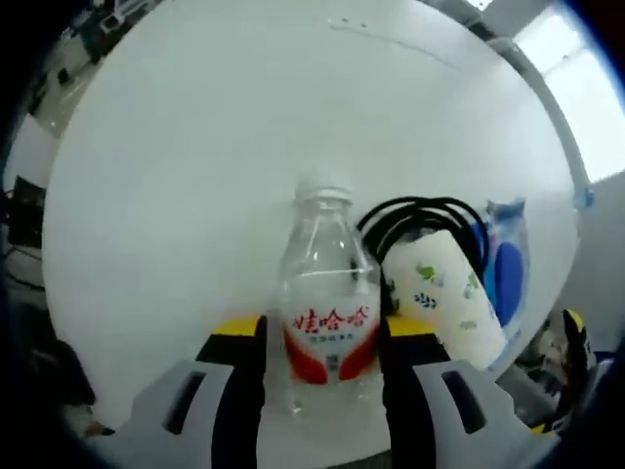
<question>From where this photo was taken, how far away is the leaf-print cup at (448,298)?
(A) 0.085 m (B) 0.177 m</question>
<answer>A</answer>
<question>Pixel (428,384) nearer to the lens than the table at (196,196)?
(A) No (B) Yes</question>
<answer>B</answer>
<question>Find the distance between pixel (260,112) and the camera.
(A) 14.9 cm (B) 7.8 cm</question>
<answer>A</answer>
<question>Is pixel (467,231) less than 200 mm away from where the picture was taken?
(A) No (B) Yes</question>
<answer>B</answer>
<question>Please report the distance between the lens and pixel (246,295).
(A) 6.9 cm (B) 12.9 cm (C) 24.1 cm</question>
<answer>B</answer>
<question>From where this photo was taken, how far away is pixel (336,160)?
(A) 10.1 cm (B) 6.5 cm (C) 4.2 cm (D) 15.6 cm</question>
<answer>D</answer>
